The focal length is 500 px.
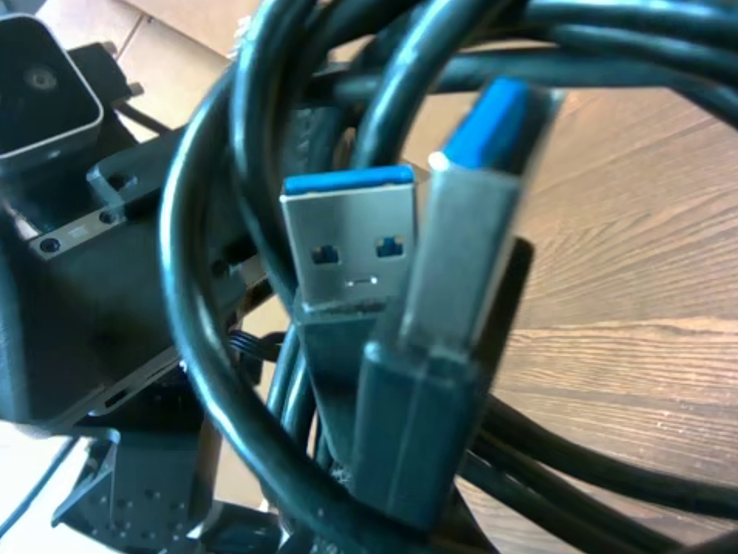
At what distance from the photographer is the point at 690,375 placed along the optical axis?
15.62 inches

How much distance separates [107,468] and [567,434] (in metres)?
0.416

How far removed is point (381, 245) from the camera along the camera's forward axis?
3.16 inches

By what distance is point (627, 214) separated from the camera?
53.0 centimetres

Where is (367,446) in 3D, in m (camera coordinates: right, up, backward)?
(0.000, -0.022, -0.066)

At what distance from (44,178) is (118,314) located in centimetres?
6.2

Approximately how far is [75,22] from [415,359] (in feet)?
3.654

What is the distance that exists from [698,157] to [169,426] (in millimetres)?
514

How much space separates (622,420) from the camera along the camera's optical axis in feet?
1.447

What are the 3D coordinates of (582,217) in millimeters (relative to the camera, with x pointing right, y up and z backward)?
(261, 73, -596)

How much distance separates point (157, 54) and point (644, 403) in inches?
38.74

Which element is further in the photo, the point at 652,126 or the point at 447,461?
the point at 652,126

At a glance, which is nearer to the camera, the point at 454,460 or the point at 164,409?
the point at 454,460

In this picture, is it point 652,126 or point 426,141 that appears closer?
point 652,126

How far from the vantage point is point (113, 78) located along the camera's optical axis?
191mm

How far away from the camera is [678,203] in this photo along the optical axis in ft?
1.551

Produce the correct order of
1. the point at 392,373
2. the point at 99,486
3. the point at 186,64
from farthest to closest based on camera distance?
the point at 186,64, the point at 99,486, the point at 392,373

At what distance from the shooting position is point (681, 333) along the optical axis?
418 mm

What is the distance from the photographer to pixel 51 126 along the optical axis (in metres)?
0.174

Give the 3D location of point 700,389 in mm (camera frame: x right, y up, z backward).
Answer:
(267, -91, -385)

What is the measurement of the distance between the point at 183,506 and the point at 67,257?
146 mm

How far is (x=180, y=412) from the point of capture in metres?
0.241

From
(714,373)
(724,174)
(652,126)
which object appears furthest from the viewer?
(652,126)
